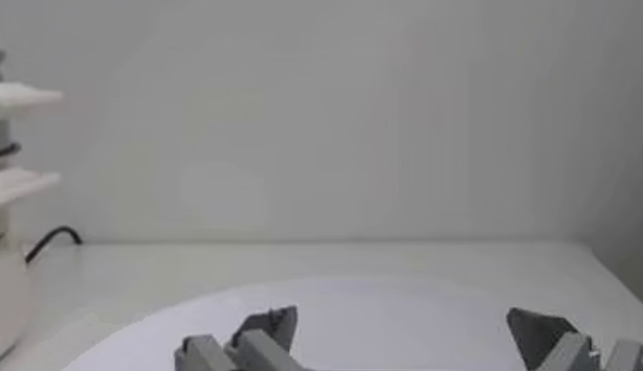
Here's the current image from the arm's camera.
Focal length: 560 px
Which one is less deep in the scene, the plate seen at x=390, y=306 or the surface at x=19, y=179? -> The surface at x=19, y=179.
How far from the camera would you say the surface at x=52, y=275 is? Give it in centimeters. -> Around 61.0 centimeters.
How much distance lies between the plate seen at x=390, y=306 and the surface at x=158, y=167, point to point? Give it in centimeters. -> Around 36.3 centimeters.
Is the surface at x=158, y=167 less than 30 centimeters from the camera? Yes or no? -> No.
